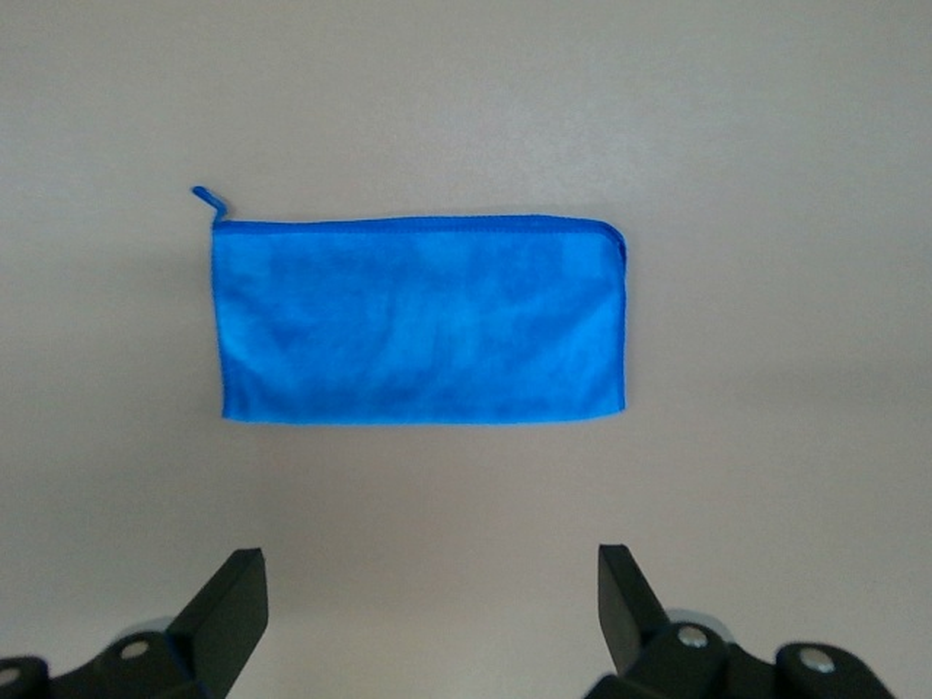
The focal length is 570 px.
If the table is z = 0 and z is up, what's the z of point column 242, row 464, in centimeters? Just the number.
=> 0.0
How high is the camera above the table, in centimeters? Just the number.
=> 40.3
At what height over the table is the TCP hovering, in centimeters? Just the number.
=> 25.9
